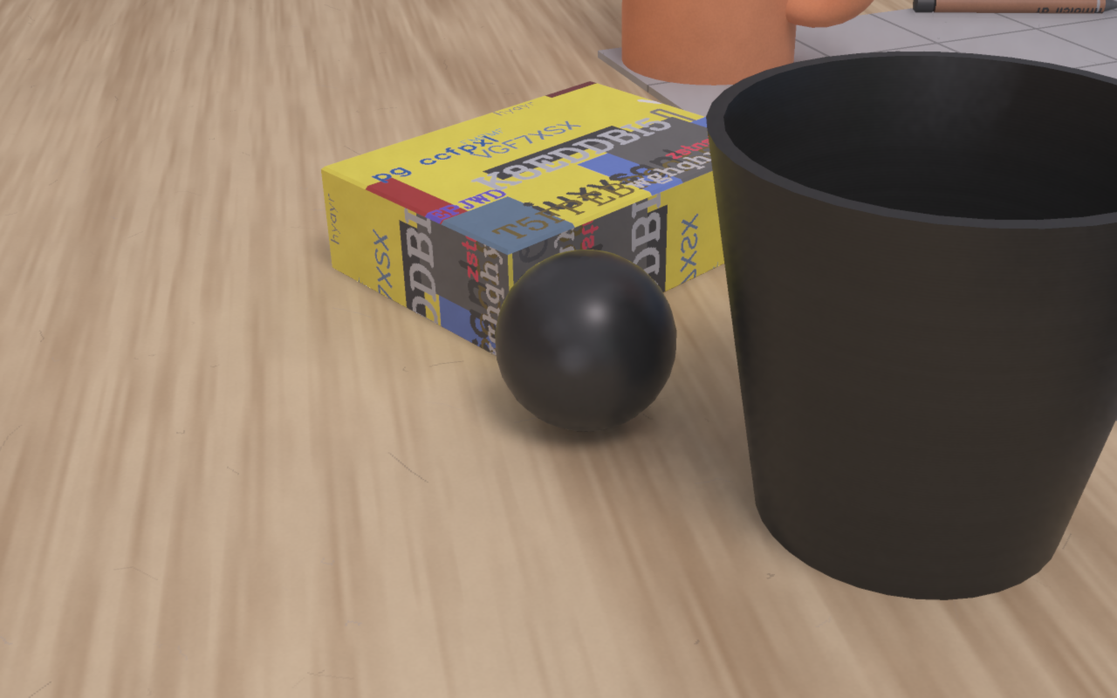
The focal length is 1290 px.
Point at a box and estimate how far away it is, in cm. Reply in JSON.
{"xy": [524, 202], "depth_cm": 31.2}
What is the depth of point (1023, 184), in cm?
25.1
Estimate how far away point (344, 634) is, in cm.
22.5
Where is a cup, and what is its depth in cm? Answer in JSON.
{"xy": [921, 325], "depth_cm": 19.4}
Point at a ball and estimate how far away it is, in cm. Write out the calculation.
Location: (585, 340)
Opposite edges: (521, 276), (649, 404)
Apparent size = sqrt((649 - 521)^2 + (404 - 276)^2) = 181 px
Actual size: about 3.7 cm
Depth = focal length * actual size / apparent size = 1290 * 3.7 / 181 = 26.4 cm
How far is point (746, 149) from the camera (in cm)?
23.8
